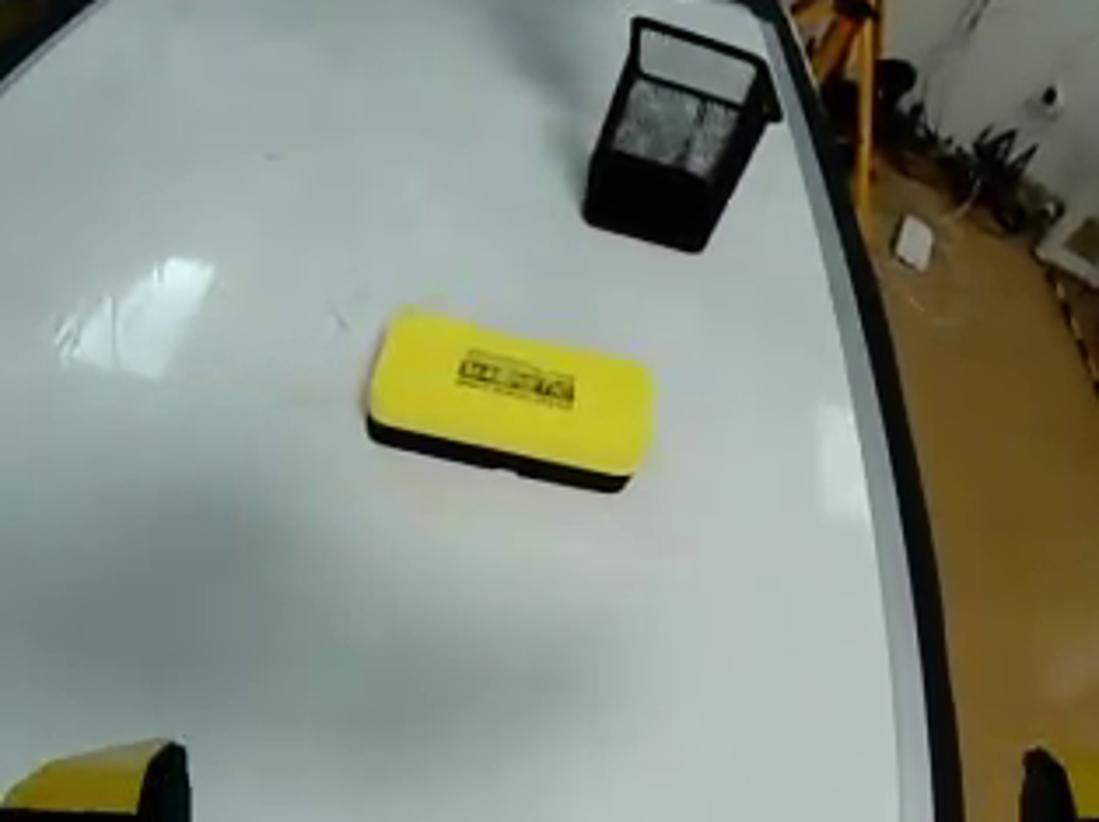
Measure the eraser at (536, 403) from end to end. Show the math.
Real size ~ 11.1 cm
Endpoints: (372, 367), (649, 429)
Apparent size = sqrt((649 - 372)**2 + (429 - 367)**2) = 284 px
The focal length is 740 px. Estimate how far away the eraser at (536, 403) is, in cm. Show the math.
Distance = focal length * real size / apparent size = 740 * 11.1 / 284 = 28.9 cm
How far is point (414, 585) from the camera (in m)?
0.255
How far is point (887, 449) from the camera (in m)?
0.361
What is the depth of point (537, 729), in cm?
23.9
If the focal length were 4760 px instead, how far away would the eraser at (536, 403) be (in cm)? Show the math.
Distance = focal length * real size / apparent size = 4760 * 11.1 / 284 = 186.0 cm
